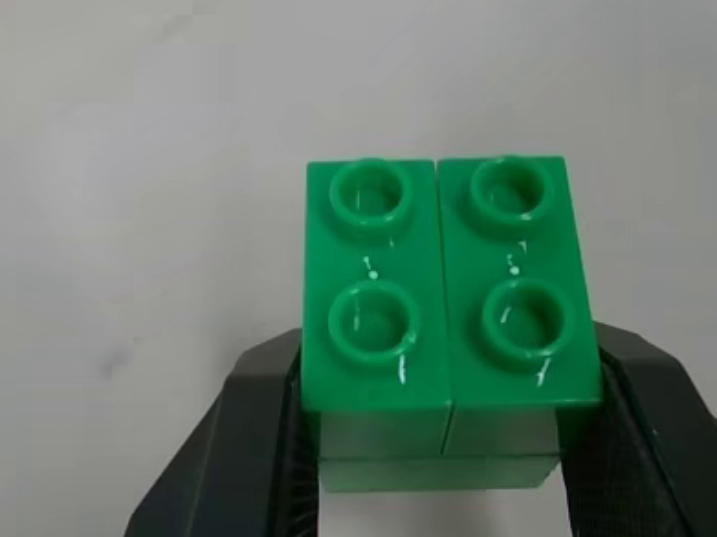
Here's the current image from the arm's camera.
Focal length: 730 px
<question>How far off is the green cube at (x=452, y=299) from whoever took this picture (inches)? Return JSON.</question>
<answer>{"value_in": 3.2}</answer>
